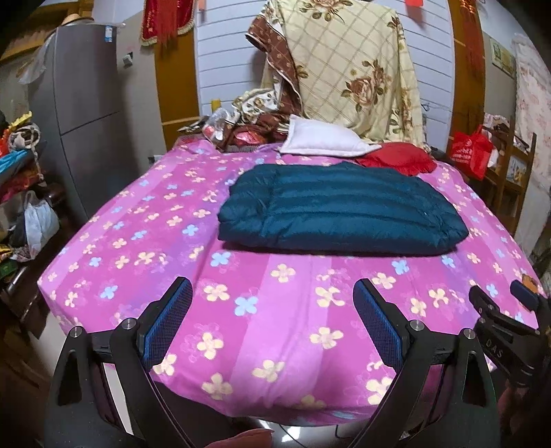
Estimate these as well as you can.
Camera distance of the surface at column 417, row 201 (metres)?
0.404 m.
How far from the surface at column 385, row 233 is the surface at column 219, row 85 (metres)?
1.341 m.
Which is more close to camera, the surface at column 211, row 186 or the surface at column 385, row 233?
The surface at column 385, row 233.
